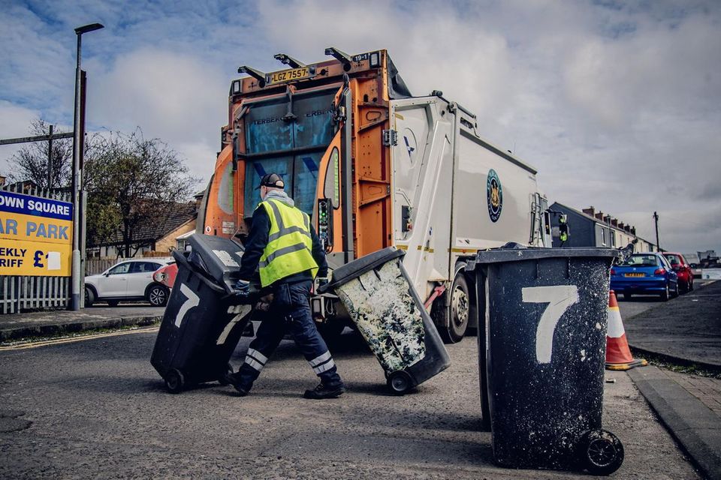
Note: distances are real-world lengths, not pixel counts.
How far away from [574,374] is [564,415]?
0.65ft

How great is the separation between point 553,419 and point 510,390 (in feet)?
0.79

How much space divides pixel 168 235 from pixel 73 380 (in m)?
35.0

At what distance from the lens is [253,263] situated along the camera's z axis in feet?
14.8

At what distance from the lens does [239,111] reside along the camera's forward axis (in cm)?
708

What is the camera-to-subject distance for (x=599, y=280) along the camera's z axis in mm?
3018

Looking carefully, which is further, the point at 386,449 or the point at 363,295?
the point at 363,295

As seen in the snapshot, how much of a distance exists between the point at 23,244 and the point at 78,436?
8683mm

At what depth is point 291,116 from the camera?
22.1 ft

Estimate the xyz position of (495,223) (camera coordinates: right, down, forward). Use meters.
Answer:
(2.09, -0.26, 9.42)

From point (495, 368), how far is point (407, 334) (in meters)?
1.62

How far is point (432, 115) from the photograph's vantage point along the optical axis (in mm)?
7148

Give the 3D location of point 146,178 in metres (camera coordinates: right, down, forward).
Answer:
(-10.13, -2.93, 28.75)

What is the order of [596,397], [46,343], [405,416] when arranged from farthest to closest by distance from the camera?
[46,343]
[405,416]
[596,397]

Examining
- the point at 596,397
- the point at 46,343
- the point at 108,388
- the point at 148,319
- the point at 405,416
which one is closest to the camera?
the point at 596,397

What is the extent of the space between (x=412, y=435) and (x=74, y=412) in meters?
2.30

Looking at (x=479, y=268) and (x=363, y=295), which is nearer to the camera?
(x=479, y=268)

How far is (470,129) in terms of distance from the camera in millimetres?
8211

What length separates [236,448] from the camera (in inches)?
129

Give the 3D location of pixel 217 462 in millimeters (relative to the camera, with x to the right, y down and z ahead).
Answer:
(-717, 1116, 3049)

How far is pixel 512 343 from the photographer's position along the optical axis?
3.02 m

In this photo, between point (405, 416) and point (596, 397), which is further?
point (405, 416)

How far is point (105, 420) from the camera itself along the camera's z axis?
3.90 metres
